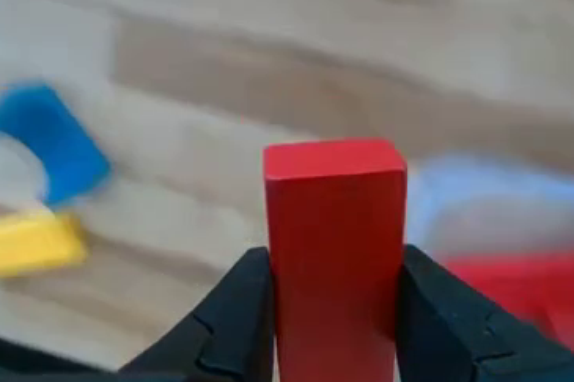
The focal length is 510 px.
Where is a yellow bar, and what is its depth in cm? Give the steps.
Position in the image: (8, 246)
Opposite edges: (1, 218), (10, 276)
Span in the image = sqrt((10 - 1)**2 + (276 - 218)**2) = 59 px
True span ~ 3.5 cm
Distance = focal length * true span / span in the image = 510 * 3.5 / 59 = 30.3 cm
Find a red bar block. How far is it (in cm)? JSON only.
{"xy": [334, 179], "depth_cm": 8.7}
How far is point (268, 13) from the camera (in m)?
0.257
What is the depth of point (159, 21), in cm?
26.5
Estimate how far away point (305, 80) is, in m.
0.265
